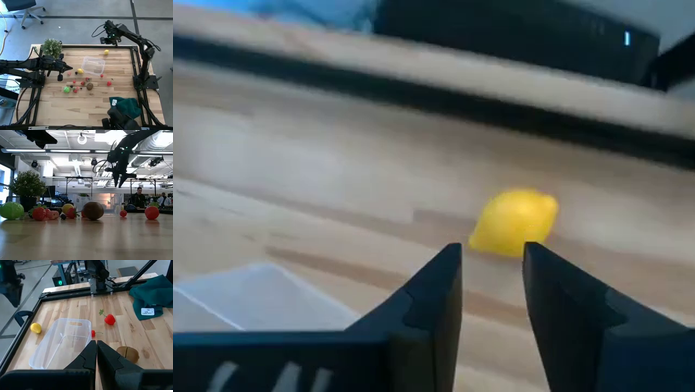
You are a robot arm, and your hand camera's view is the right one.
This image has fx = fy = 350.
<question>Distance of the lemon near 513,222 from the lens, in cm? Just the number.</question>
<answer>22.2</answer>
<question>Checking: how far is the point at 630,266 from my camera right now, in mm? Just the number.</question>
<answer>253</answer>
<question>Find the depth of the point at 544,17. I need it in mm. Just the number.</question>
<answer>234</answer>
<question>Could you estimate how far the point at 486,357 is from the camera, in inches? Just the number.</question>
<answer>11.2</answer>
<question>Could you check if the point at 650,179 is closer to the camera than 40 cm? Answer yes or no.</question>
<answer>yes</answer>
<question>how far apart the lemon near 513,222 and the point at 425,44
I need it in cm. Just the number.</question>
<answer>14.4</answer>
